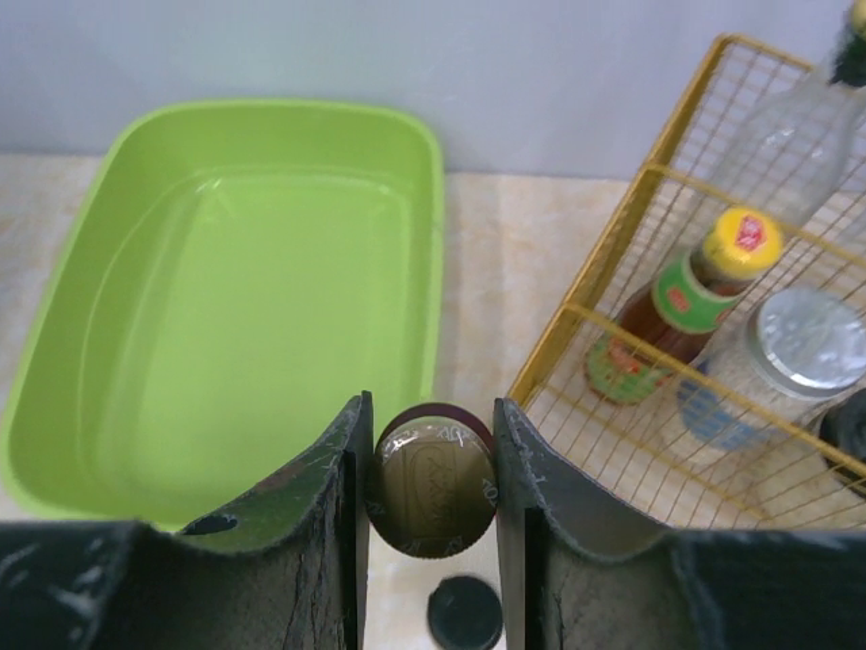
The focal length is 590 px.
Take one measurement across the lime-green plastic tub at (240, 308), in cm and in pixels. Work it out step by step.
True size ≈ 28.1 cm
Edges: (46, 295), (438, 333)
Apparent size = √((438 - 46)² + (333 - 295)²) = 394 px
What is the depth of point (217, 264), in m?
0.52
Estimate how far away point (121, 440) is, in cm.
44.3
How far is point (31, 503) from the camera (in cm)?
34.9
